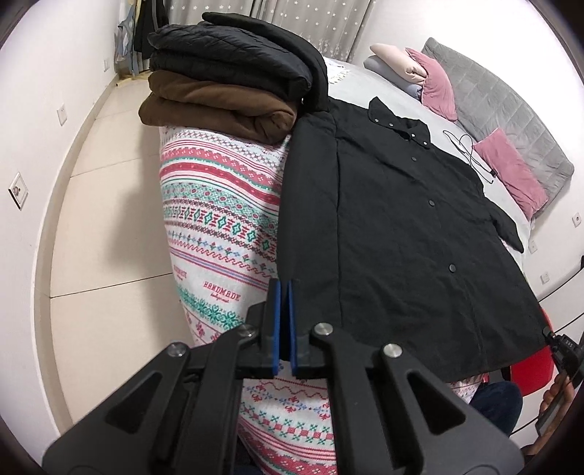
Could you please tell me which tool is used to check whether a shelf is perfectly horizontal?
A spirit level
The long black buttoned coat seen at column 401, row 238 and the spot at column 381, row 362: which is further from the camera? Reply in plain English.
From the camera's viewpoint, the farther of the long black buttoned coat seen at column 401, row 238 and the spot at column 381, row 362 is the long black buttoned coat seen at column 401, row 238.
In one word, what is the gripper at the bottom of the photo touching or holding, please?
Garment
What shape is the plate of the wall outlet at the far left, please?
Square
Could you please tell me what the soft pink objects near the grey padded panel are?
Pillows or cushions
